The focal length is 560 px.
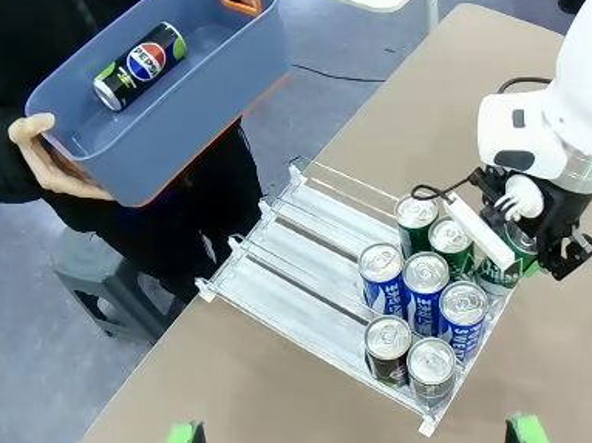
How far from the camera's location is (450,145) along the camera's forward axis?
84.9 centimetres

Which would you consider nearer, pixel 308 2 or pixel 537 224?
pixel 537 224

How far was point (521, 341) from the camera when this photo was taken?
26.03 inches

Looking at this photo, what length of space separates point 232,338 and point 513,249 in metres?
0.441

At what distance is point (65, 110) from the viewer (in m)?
0.634

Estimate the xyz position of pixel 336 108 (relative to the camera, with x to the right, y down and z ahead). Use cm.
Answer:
(15.7, -45.8, 221.9)

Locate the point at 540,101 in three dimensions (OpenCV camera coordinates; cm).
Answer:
(19.6, -10.1, 41.4)

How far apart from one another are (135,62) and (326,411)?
1.600 ft

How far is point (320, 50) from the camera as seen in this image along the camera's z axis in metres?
2.411

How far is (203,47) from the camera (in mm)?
693

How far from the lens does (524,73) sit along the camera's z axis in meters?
0.905

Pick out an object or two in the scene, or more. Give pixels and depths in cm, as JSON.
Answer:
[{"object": "lone can", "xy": [139, 65], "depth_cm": 63.1}, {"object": "white dispenser", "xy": [272, 261], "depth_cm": 79.9}]

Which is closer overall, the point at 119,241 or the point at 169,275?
the point at 119,241

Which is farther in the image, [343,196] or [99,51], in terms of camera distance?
[343,196]

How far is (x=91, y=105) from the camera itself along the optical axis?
25.95 inches

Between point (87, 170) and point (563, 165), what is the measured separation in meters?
0.444

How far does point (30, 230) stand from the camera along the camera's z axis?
219.4 cm

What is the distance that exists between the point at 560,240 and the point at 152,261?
78.9 cm
